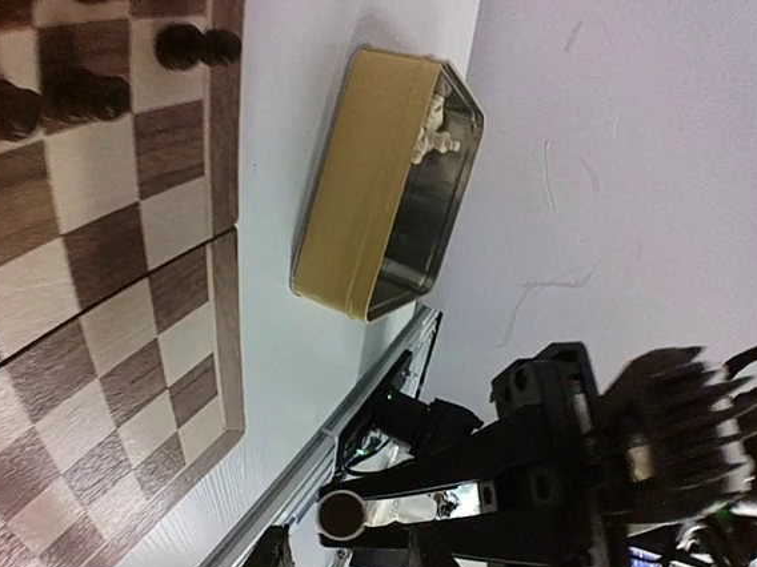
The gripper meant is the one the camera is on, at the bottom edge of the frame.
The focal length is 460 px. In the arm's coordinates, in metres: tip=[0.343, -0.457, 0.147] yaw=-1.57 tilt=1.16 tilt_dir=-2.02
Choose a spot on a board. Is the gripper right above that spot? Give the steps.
Board: at (92, 365)
Spot straight below the gripper: (52, 365)
Error right in the image ≈ 0.011 m
Error up in the image ≈ -0.013 m
Image right, in the arm's axes = (cos(yaw), sin(yaw)) = (cos(-1.57), sin(-1.57)) = (0.001, -1.000)
Image up, in the arm's axes = (-sin(yaw), cos(yaw)) = (1.000, 0.001)
Move = error right × image right + error up × image up = 0.011 × (0.001, -1.000) + (-0.013) × (1.000, 0.001) = (-0.013, -0.011) m
Target = tip + move = (0.343, -0.457) + (-0.013, -0.011) = (0.330, -0.468) m
Distance to move = √((-0.013)² + (-0.011)²) = 0.017 m
Lined up (within 0.02 m)? 0.017 < 0.02, so yes
